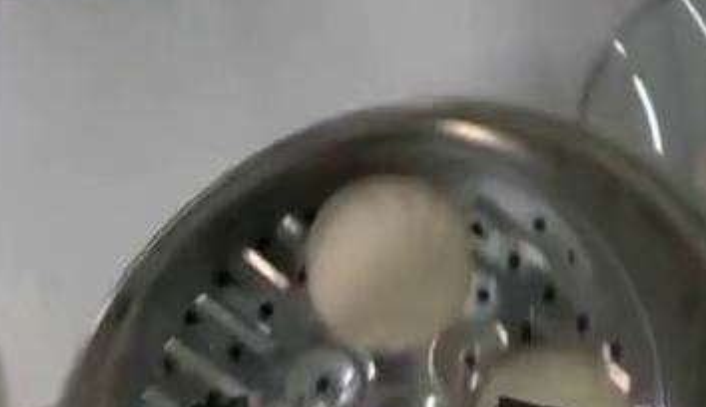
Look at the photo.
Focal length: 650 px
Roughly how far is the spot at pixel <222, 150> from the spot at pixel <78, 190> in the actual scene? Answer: 93 mm
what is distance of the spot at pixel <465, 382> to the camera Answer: 305 mm
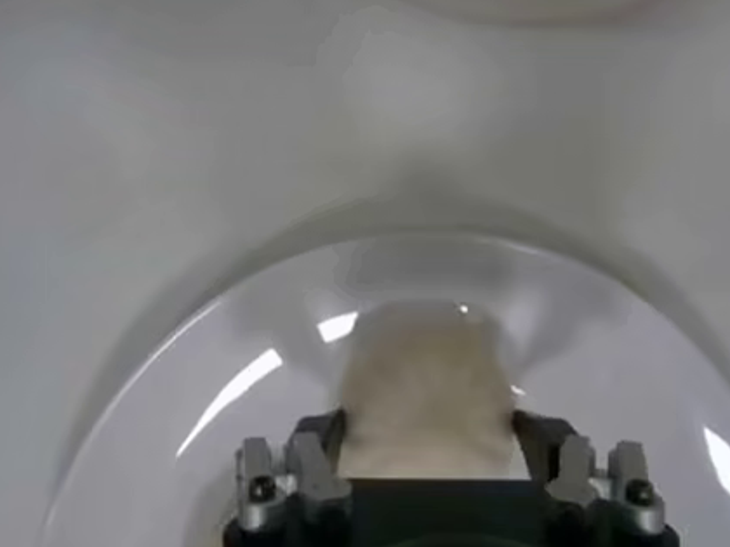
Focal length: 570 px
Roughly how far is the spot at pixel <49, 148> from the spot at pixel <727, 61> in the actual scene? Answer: 320 mm
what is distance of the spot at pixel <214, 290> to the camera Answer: 258 mm
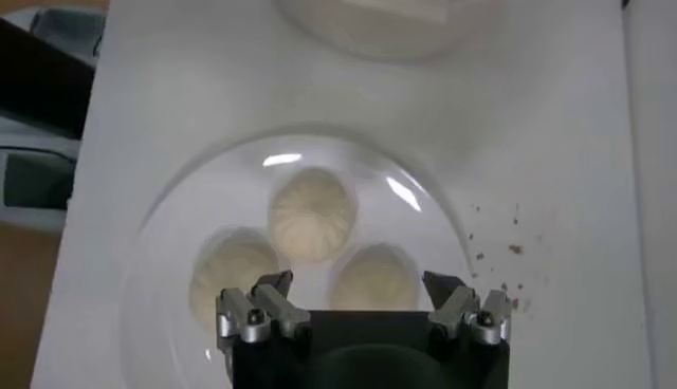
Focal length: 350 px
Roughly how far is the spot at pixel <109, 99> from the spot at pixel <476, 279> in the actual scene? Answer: 406 mm
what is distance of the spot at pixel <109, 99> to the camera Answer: 340 mm
